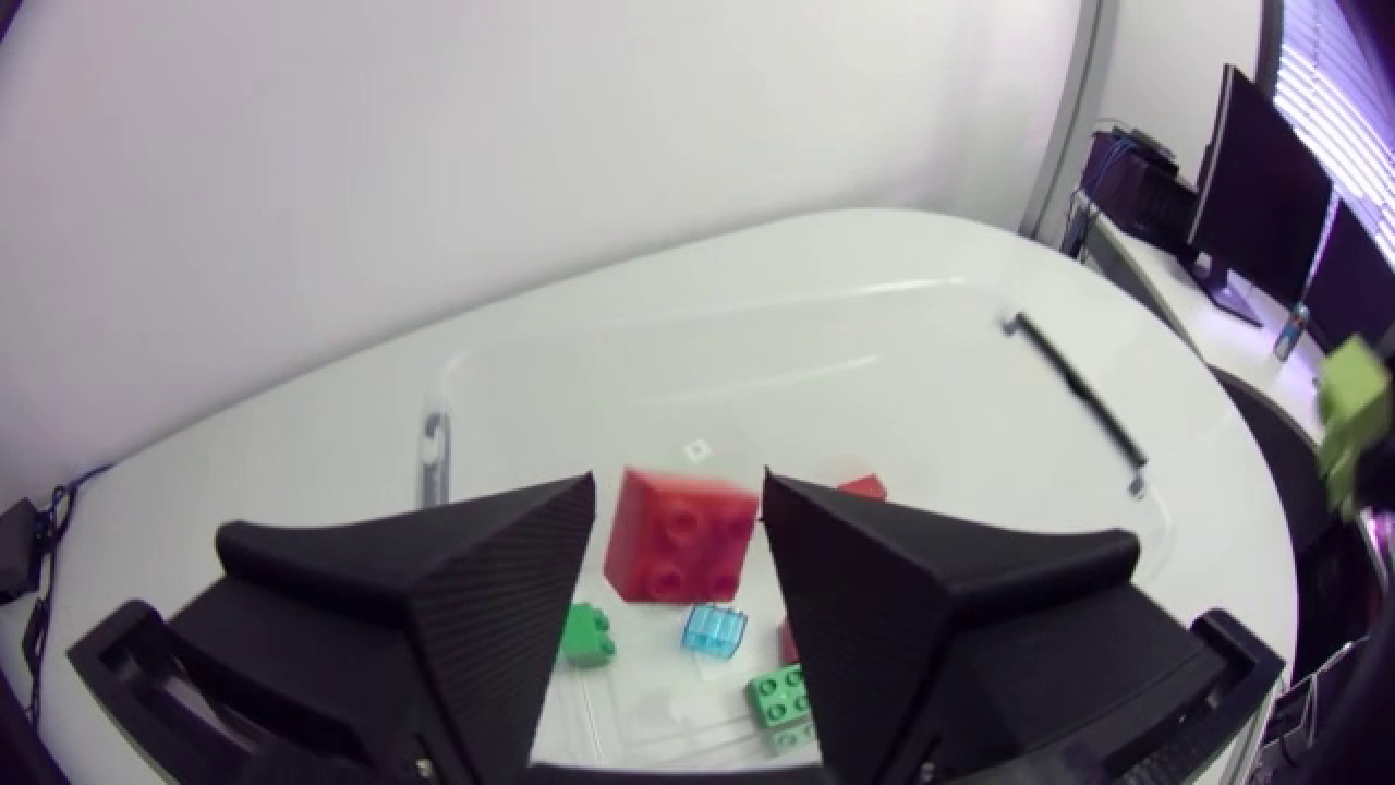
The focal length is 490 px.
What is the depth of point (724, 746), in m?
0.213
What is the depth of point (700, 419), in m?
0.397
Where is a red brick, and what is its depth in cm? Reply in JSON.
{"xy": [681, 535], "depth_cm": 9.6}
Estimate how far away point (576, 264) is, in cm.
55.6
